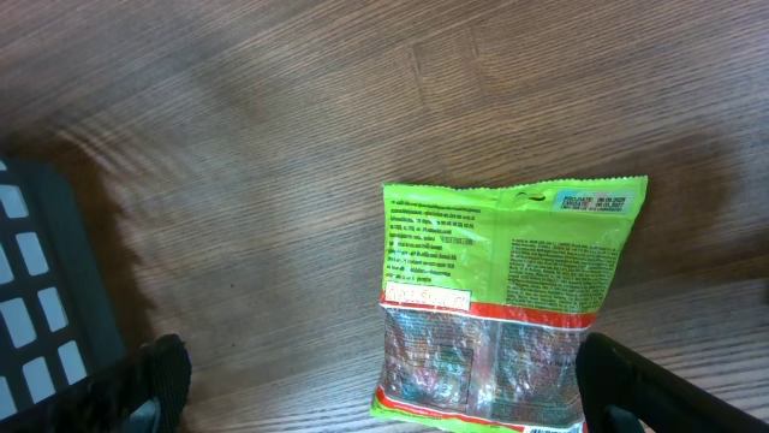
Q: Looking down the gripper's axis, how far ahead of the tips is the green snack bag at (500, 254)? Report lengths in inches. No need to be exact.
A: 5
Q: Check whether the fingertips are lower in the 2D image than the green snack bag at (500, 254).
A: yes
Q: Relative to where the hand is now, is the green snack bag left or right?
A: right
